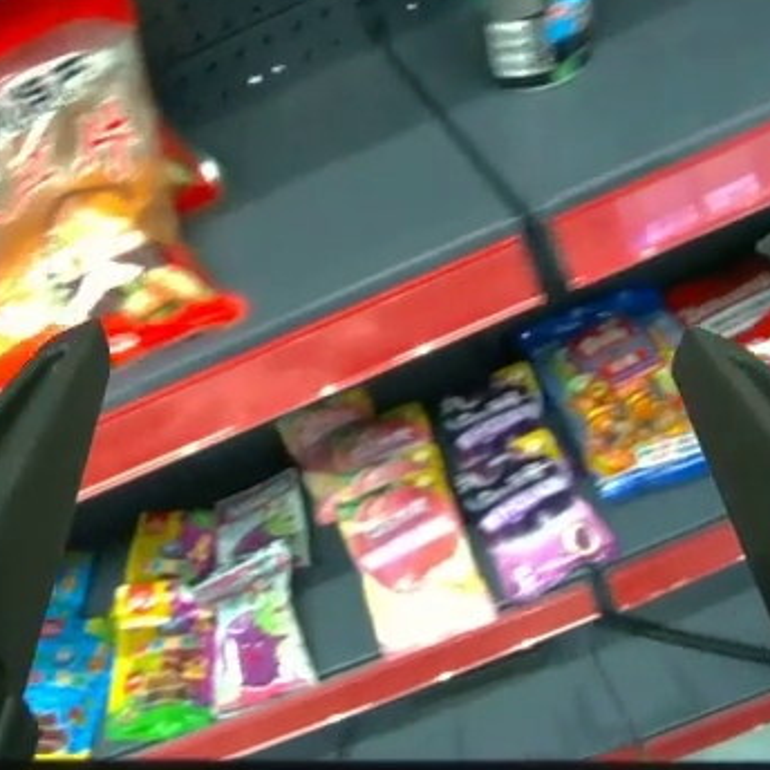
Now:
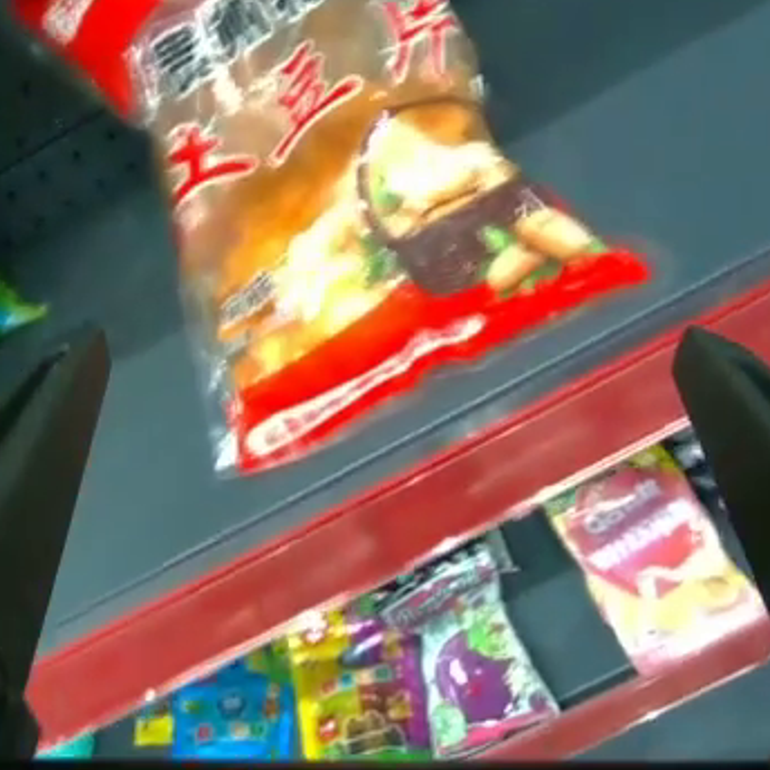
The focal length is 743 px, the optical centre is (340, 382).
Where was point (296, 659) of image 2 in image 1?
[124, 625]
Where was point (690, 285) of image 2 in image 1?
[262, 325]
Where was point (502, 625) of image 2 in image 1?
[282, 608]
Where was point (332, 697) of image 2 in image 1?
[142, 657]
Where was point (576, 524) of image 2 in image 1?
[357, 531]
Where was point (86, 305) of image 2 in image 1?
out of view
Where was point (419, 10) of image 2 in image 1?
[111, 125]
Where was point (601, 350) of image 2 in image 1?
[195, 364]
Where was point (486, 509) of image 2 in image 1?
[115, 467]
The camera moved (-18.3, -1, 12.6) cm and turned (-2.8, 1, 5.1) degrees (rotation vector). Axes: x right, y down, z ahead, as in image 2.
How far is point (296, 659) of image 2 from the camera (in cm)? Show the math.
Match in image 1: (124, 625)
Lens distortion: small
With the camera's turn undone = (124, 625) rotated by (2.8, -1, -5.1) degrees = (134, 605)
Shift in x = 134 - 296 = -162 px
Pixels from centre = 134 - 340 = -206 px
Depth = (focal length * move right - pixels from centre * move ahead) / shift = (743 * (-18.3) - (-206) * 12.6) / (-162) = (-13596.9 - (-2595.6)) / (-162) = -11001.3 / (-162) = 67.9 cm
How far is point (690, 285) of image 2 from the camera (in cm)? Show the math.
Match in image 1: (262, 325)
Lens distortion: small
With the camera's turn undone = (262, 325) rotated by (2.8, -1, -5.1) degrees = (242, 296)
Shift in x = 242 - 690 = -448 px
Pixels from centre = 242 - 340 = -98 px
Depth = (focal length * move right - pixels from centre * move ahead) / shift = (743 * (-18.3) - (-98) * 12.6) / (-448) = (-13596.9 - (-1234.8)) / (-448) = -12362.1 / (-448) = 27.6 cm
